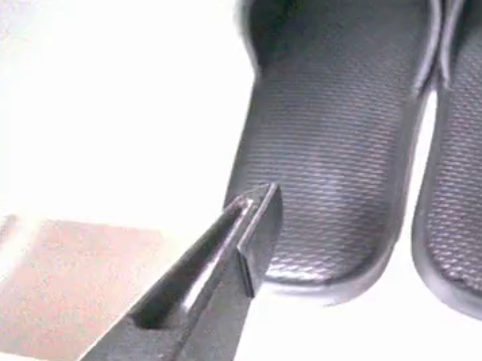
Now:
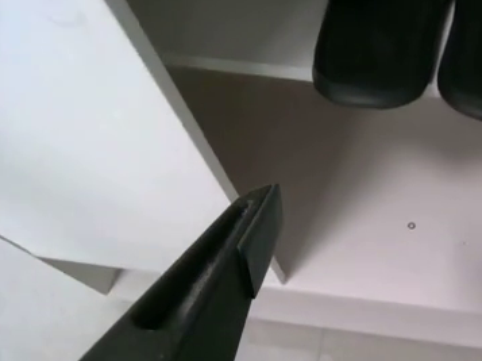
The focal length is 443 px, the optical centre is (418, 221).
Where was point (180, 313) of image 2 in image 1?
on the gripper
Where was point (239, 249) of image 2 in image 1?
on the gripper
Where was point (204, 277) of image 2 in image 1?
on the gripper
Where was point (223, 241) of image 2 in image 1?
on the gripper
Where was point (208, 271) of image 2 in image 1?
on the gripper
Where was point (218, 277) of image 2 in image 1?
on the gripper
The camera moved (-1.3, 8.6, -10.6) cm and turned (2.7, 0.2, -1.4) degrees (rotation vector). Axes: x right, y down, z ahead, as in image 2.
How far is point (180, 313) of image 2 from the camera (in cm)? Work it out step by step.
In image 1: it moves with the camera, so can't triangulate
Depth ≈ 7.7 cm
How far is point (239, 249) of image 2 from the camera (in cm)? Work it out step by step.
In image 1: it moves with the camera, so can't triangulate
Depth ≈ 9.7 cm
